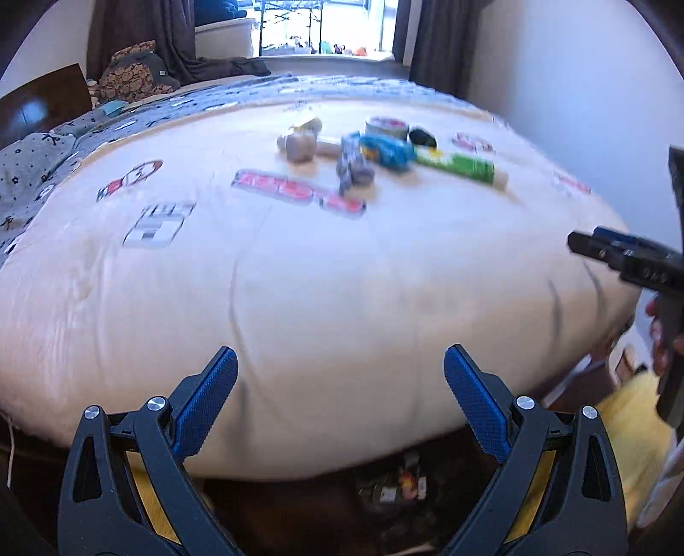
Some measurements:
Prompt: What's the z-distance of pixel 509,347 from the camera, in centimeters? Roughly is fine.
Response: 16cm or so.

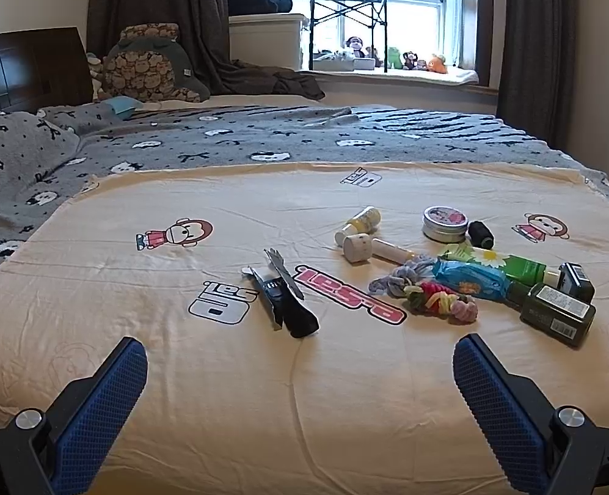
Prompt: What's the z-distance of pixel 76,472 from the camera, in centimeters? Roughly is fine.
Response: 6cm or so.

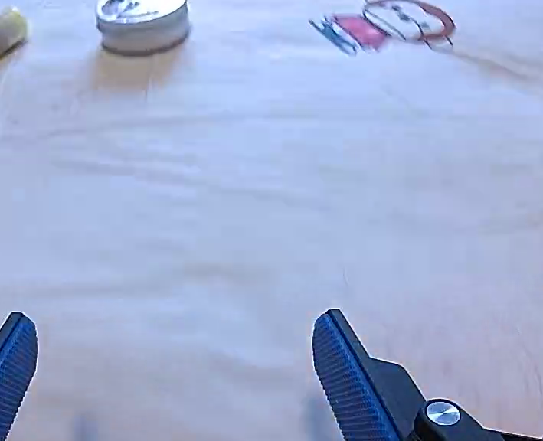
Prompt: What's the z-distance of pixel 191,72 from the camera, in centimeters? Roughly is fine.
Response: 29cm or so.

